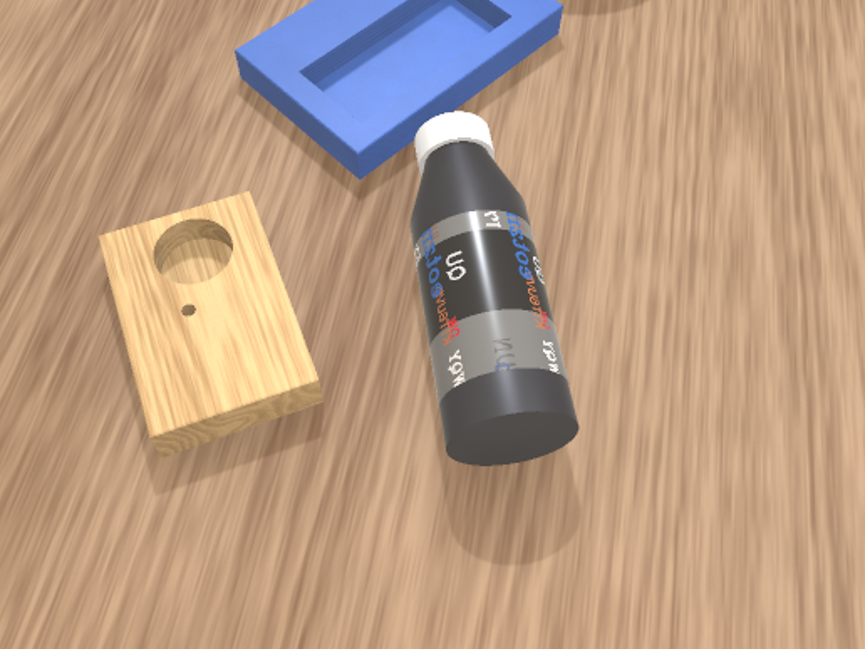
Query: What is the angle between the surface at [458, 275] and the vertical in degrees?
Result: 62
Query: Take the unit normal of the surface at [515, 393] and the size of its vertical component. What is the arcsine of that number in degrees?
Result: 89
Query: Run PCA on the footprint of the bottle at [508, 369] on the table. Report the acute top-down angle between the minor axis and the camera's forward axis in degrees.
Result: 82
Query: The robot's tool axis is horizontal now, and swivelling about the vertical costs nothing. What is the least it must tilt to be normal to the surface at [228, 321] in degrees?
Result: 90
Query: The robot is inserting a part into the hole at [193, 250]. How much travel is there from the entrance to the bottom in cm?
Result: 1.3
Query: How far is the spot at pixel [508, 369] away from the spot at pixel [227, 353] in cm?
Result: 10.0
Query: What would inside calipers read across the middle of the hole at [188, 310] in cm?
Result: 0.5
